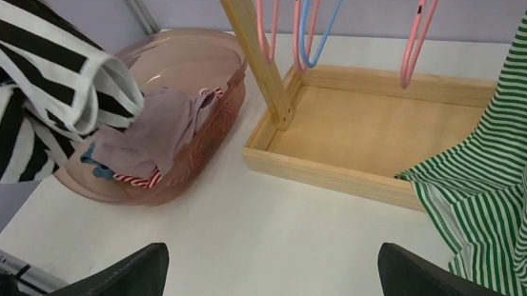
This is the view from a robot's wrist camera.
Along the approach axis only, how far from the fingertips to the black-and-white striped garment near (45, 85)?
Around 26.2 centimeters to go.

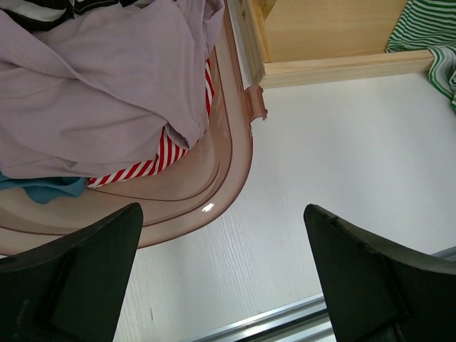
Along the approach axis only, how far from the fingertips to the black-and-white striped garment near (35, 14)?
Around 21.2 centimeters to go.

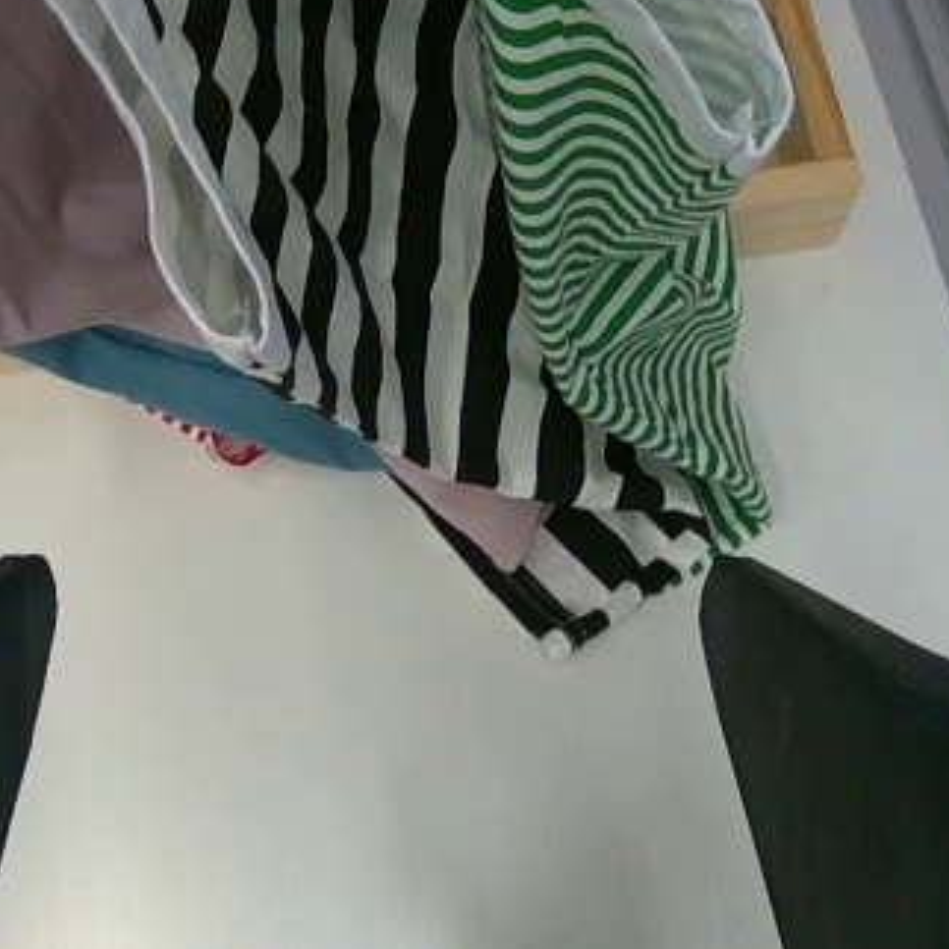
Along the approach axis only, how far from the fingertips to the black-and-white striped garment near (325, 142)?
Around 20.3 centimeters to go.

